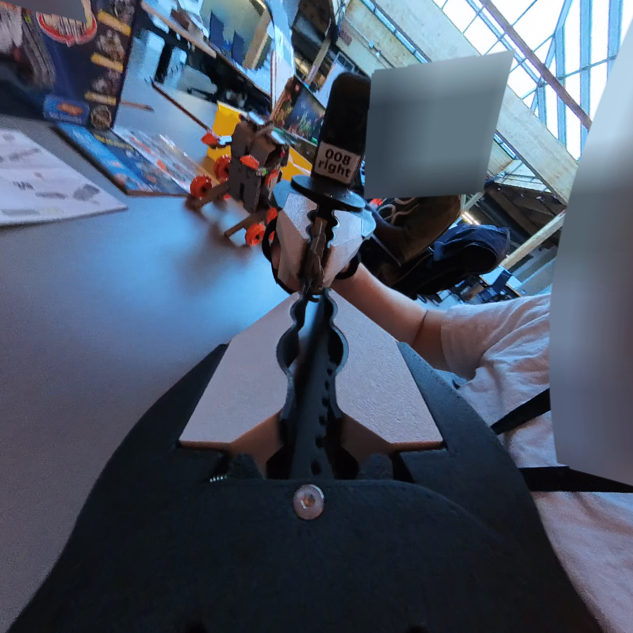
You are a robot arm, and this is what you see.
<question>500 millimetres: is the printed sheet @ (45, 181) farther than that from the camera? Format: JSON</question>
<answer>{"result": false}</answer>
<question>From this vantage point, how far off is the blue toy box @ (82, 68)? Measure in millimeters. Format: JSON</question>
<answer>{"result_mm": 319}</answer>
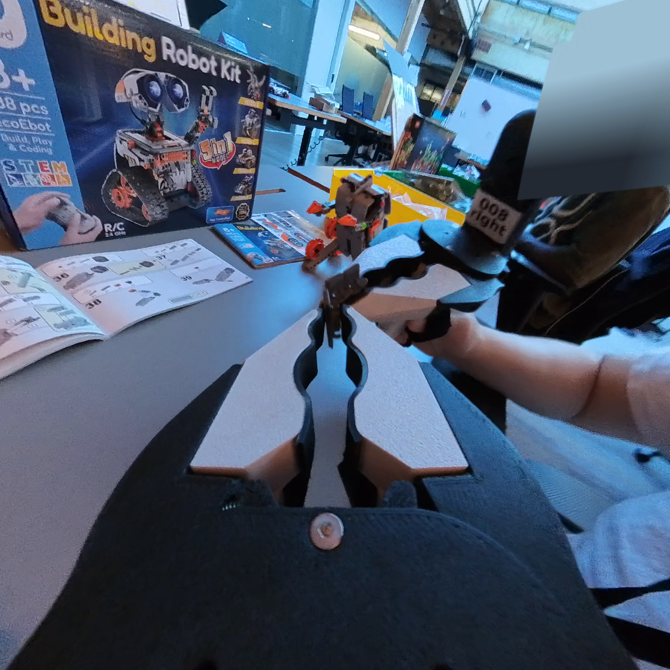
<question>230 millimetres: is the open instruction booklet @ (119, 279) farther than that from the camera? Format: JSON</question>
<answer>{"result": true}</answer>
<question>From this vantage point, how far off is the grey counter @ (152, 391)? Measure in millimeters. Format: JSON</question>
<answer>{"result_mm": 234}</answer>
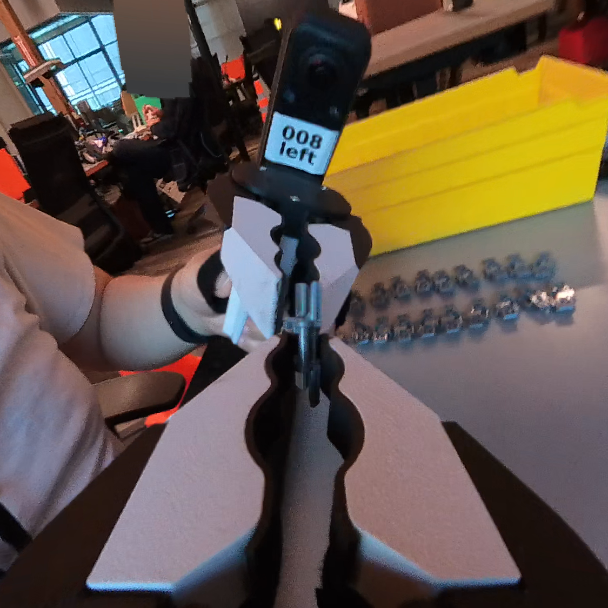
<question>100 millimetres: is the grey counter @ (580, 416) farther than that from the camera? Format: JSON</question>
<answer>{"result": true}</answer>
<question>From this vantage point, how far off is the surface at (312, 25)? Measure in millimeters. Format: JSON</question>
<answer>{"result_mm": 235}</answer>
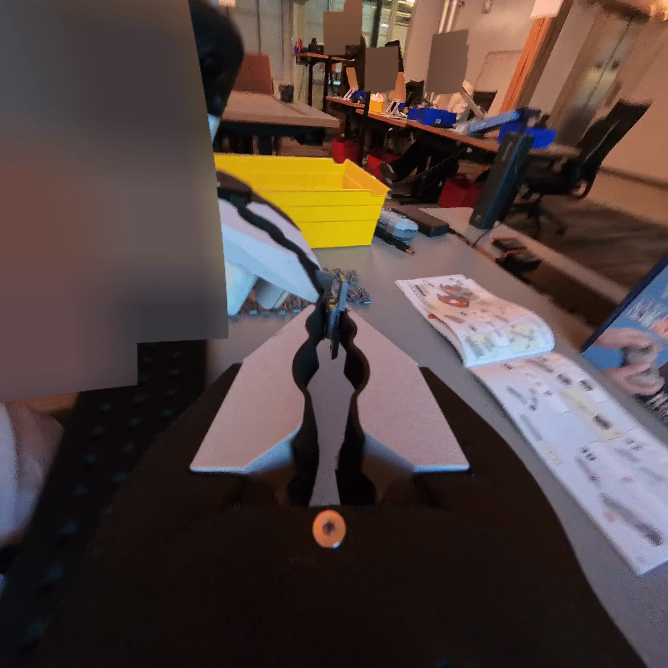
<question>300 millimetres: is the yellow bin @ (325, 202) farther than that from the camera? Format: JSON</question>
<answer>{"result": true}</answer>
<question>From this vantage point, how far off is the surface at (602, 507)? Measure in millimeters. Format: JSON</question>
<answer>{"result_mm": 213}</answer>
